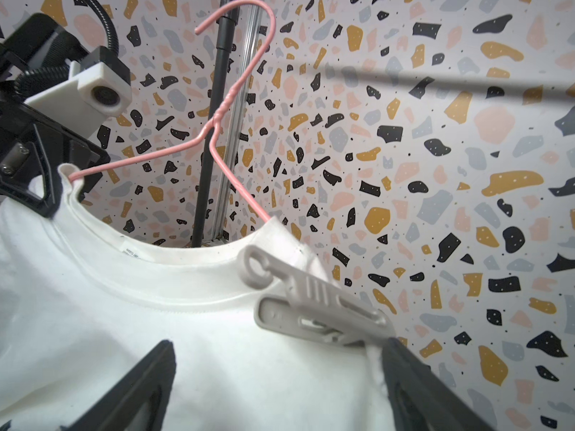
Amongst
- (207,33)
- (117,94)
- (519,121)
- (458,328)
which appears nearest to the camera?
(117,94)

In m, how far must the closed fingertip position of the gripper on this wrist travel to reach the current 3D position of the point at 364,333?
0.037

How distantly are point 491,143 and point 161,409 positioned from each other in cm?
57.4

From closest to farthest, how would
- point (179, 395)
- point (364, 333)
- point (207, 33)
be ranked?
point (364, 333) → point (179, 395) → point (207, 33)

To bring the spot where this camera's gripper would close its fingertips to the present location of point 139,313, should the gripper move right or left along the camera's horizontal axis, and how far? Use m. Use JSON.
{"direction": "left", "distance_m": 0.106}

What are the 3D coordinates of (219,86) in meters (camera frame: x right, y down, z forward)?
(-0.124, -0.217, 0.432)

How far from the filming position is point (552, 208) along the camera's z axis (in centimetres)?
40.0

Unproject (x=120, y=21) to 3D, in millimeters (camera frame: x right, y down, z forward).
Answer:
(-408, -442, 572)

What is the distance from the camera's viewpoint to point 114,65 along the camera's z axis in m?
0.222

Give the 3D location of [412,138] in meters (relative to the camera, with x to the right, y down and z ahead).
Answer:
(0.265, -0.154, 0.525)

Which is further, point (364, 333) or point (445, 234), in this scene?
point (445, 234)

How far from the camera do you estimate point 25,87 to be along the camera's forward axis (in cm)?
22.8

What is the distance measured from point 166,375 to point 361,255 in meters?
0.578

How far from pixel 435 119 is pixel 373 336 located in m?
0.522

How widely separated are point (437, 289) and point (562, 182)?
0.255 m

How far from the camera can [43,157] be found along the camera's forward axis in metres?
0.200

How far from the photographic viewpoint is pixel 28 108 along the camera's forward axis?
203 mm

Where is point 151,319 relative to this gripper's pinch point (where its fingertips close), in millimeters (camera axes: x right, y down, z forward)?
(-96, 20, 75)

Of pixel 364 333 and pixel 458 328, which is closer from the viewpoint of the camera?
pixel 364 333

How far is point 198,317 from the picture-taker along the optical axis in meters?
0.164

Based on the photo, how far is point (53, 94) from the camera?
210 millimetres

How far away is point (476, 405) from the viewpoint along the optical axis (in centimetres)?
47.7

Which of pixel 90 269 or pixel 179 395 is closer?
pixel 179 395

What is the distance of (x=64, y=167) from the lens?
0.644 ft

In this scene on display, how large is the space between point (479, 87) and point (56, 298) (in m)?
0.656

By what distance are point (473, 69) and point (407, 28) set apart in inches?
6.28

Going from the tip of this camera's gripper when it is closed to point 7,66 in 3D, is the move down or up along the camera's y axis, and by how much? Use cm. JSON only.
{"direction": "up", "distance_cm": 18.8}
